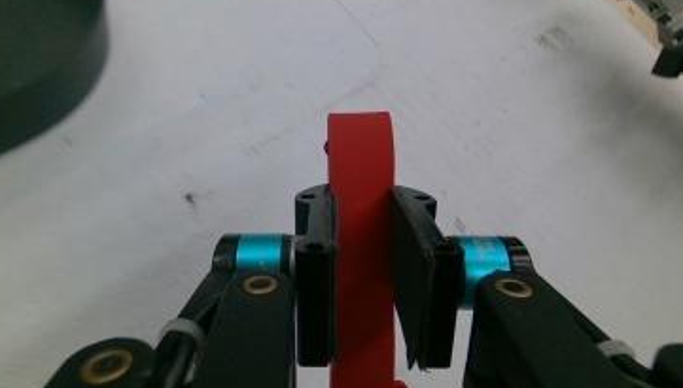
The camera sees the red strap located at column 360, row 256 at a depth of 0.10 m.
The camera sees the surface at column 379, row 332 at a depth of 0.10 m.
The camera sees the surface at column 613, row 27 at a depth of 0.43 m.
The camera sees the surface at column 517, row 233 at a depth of 0.25 m.
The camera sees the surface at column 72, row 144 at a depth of 0.17 m.
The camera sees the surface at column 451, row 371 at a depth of 0.19 m.
